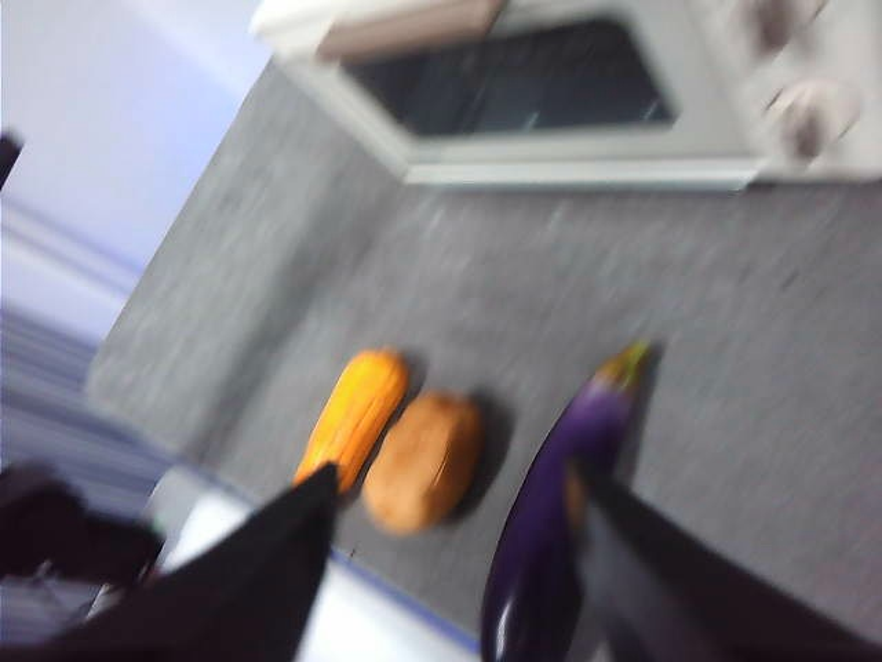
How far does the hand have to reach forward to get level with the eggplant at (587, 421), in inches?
~7.7 inches.
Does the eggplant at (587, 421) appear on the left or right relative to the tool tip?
Right.
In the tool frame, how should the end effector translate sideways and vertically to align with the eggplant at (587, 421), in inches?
Right by 2.9 inches and down by 3.9 inches.
